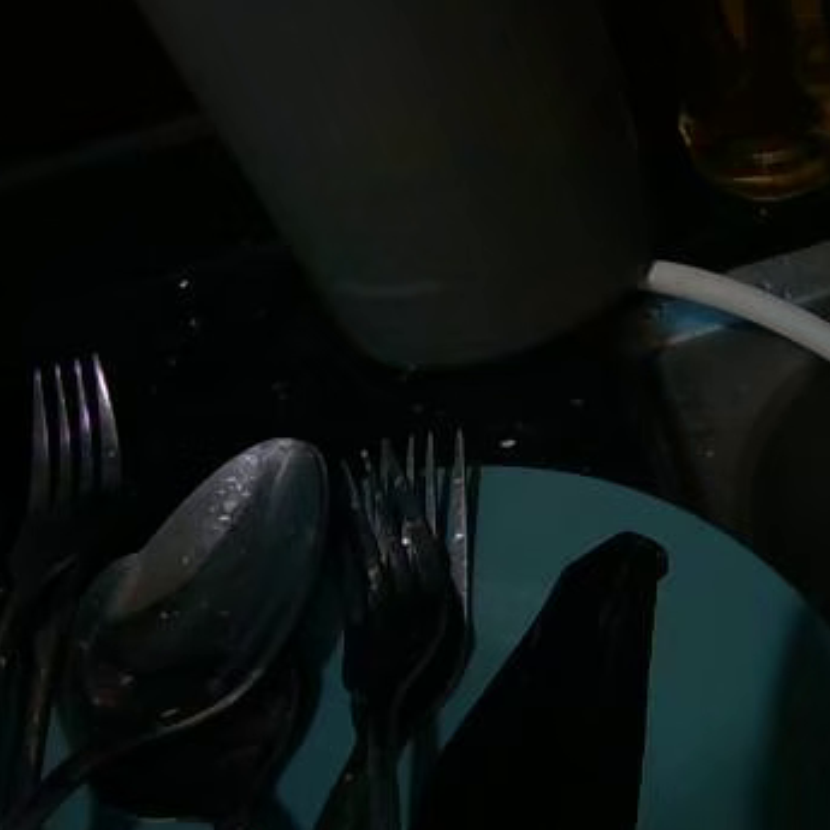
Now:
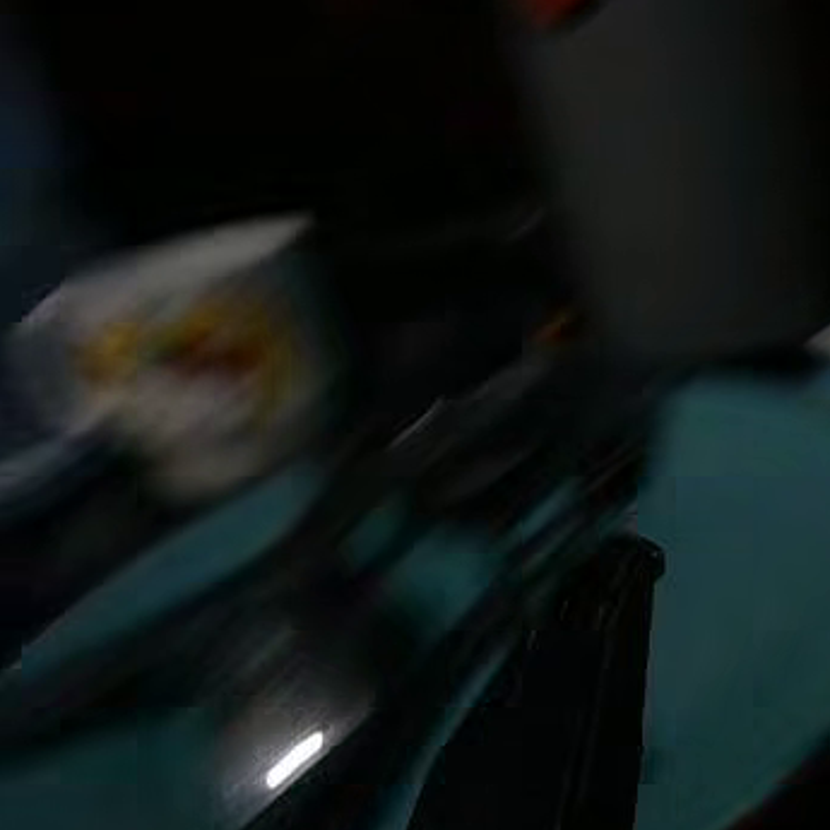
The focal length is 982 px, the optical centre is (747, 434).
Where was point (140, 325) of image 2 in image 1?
out of view
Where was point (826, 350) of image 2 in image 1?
[643, 304]
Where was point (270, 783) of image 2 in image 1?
out of view
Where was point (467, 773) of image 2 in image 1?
on the gripper
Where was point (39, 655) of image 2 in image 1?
out of view
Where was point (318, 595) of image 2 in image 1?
out of view
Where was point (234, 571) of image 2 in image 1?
out of view
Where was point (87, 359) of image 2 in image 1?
out of view
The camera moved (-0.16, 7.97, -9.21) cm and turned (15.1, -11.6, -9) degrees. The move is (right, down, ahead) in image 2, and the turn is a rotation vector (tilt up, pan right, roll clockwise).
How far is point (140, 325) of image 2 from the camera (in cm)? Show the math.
In image 1: out of view, so can't triangulate
Depth ≈ 33.7 cm
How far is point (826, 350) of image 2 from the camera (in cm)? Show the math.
In image 1: (643, 304)
Lens distortion: small
Without the rotation = (643, 304) rotated by (-15.1, 11.6, 9) degrees = (844, 565)
Disparity in y = 565 - 350 = 215 px
Pixels from centre = 565 - 434 = 131 px
Depth = (focal length × move down - pixels from centre × move ahead) / disparity = (982 × 7.97 - 131 × (-9.21)) / 215 = (7826.54 - (-1206.51)) / 215 = 9033.05 / 215 = 42.0 cm
